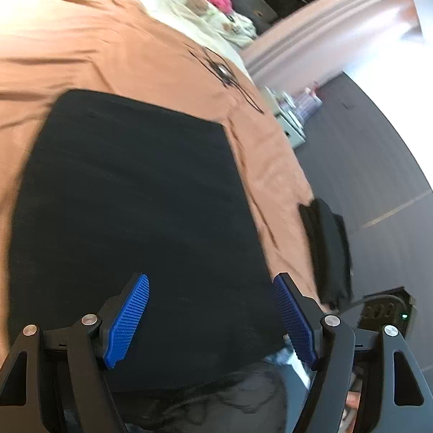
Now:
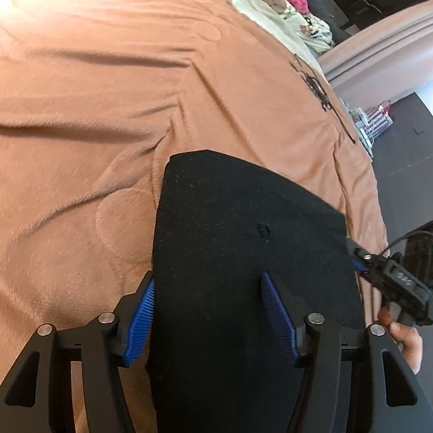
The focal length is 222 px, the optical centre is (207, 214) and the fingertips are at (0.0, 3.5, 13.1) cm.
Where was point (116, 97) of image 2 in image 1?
[34, 81]
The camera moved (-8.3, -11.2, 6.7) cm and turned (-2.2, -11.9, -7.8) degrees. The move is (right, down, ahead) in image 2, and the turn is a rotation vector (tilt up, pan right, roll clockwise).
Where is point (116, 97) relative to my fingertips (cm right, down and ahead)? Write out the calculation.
In image 1: (34, 81)
Lens distortion: too large to triangulate
Depth by eye ≈ 13.5 cm
Right of the camera ≈ -6.7 cm
Down from the camera ≈ -8.5 cm
From the fingertips = (right, down, depth) − fingertips = (-6.7, -8.5, 13.5) − (0.0, 3.5, 13.1) = (-6.7, -12.0, 0.4) cm
Would closing now pinch that exact spot? no
